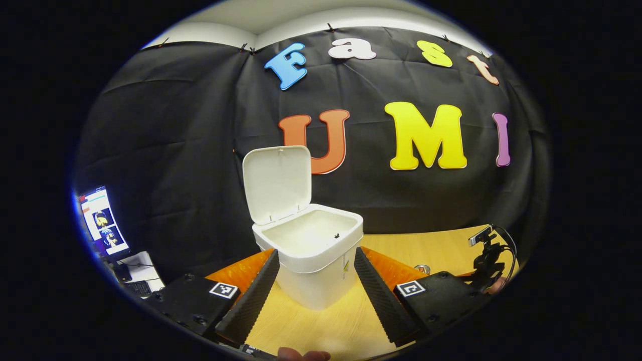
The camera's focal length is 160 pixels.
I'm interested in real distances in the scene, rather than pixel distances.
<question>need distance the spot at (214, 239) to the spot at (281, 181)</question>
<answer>63.4 centimeters</answer>
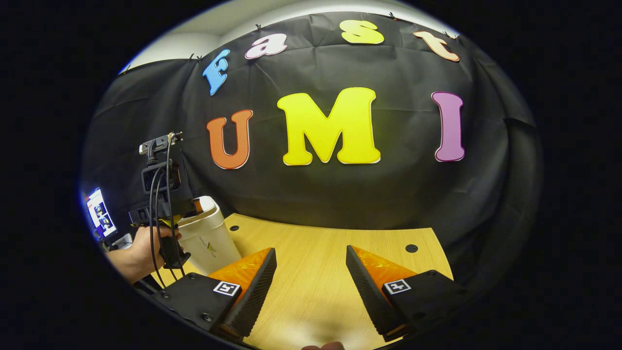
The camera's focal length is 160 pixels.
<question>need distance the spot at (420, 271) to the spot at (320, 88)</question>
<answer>85.1 centimeters</answer>
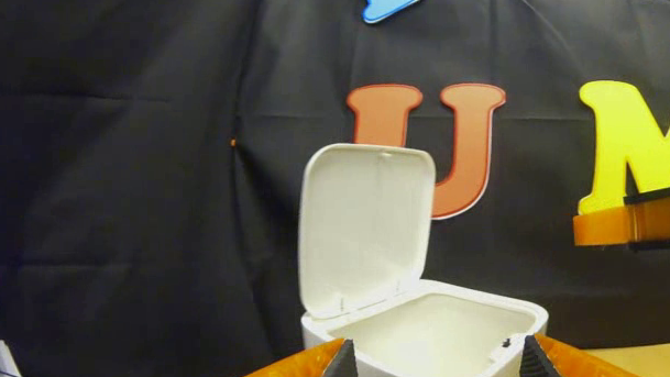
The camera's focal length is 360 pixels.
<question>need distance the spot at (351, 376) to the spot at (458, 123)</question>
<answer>56.8 centimeters</answer>
